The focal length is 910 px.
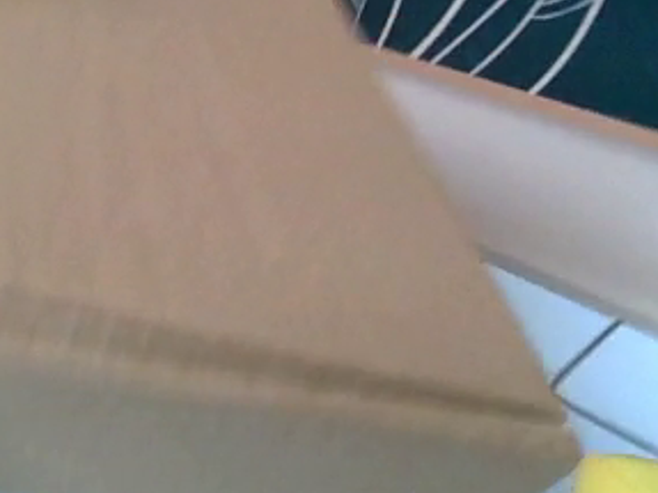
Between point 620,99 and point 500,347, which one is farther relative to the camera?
point 620,99

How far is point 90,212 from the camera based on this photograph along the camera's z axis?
0.162m

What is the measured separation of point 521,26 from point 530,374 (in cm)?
46.2

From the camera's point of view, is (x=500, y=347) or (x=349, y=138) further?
(x=349, y=138)

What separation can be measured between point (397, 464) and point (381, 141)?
92mm

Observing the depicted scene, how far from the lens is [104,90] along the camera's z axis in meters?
0.195

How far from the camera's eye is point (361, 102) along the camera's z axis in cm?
25.6

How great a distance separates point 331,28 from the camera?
286 millimetres

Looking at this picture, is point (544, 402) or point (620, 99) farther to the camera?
point (620, 99)

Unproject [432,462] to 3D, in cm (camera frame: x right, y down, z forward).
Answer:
(2.0, 4.2, 18.8)

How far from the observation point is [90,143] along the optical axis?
178mm

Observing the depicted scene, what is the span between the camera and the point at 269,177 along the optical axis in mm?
203

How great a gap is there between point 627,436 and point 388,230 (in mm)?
352

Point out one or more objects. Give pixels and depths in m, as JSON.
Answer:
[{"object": "box", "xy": [129, 237], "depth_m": 0.164}]

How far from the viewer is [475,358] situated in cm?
19.4

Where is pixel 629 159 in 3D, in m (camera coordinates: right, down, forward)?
(0.189, -0.057, 0.607)

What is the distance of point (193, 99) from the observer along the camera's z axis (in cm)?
21.3

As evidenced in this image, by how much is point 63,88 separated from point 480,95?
0.503 meters
